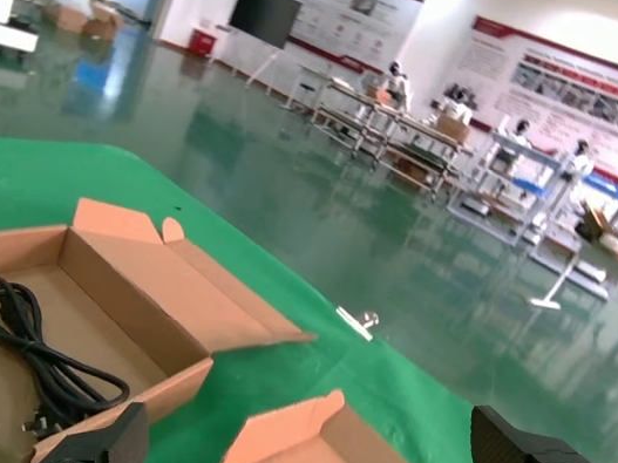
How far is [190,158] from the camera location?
307.3 cm

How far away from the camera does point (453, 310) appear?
2.574 m

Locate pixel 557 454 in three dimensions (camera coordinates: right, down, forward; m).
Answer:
(0.061, 0.054, 0.113)

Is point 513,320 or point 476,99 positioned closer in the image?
point 513,320

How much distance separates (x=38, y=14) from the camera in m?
4.925

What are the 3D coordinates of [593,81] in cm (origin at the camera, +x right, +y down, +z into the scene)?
(278.9, -147.0, 452.7)

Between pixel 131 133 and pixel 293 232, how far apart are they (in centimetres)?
135.6

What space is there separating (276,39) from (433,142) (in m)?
2.446

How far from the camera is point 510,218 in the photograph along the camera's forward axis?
4597 mm

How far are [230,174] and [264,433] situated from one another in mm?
2821

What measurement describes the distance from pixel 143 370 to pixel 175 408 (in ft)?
0.177

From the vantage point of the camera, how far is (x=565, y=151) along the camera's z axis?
4.337 meters

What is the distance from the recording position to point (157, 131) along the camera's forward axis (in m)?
3.301

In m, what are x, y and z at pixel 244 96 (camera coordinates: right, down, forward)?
(-0.773, -1.611, 5.459)

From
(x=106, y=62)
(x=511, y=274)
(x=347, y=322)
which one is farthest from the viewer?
(x=106, y=62)

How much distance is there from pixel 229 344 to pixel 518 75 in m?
5.184

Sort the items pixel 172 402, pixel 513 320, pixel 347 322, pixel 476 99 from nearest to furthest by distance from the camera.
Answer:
pixel 172 402 < pixel 347 322 < pixel 513 320 < pixel 476 99

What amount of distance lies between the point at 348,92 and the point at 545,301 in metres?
3.200

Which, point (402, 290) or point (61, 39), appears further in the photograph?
point (61, 39)

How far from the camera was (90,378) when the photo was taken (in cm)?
41.1

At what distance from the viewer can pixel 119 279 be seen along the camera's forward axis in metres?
0.482

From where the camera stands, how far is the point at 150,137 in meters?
3.116
